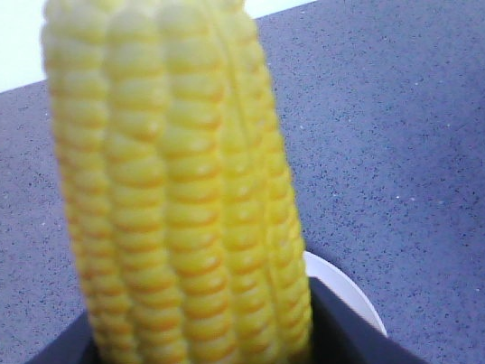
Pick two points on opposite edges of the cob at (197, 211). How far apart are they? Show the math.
True size ~ 4.5 cm
Edge pixels: (69, 233), (294, 196)
Apparent size = sqrt((294 - 69)**2 + (233 - 196)**2) = 228 px
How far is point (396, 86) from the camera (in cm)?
46.1
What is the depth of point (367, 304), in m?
0.36
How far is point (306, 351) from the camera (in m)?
0.10
